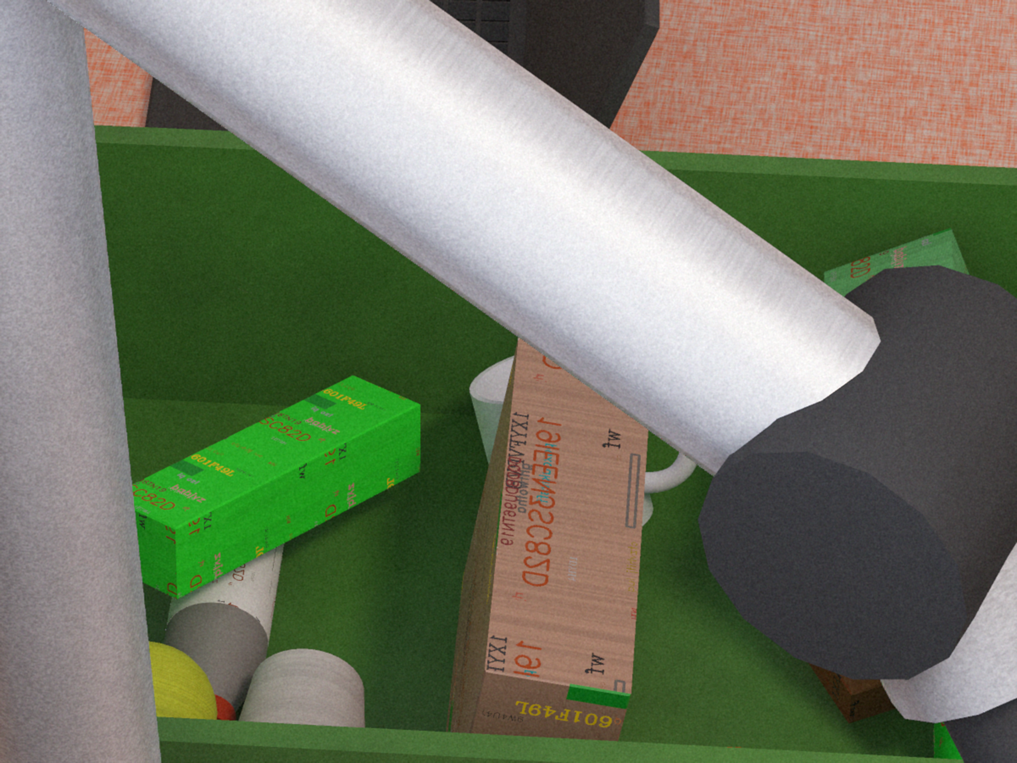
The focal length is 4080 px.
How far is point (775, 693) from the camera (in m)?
1.929
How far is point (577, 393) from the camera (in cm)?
184.3
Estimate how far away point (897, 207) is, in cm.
196.0
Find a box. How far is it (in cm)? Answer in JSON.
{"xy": [272, 482], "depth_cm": 189.8}
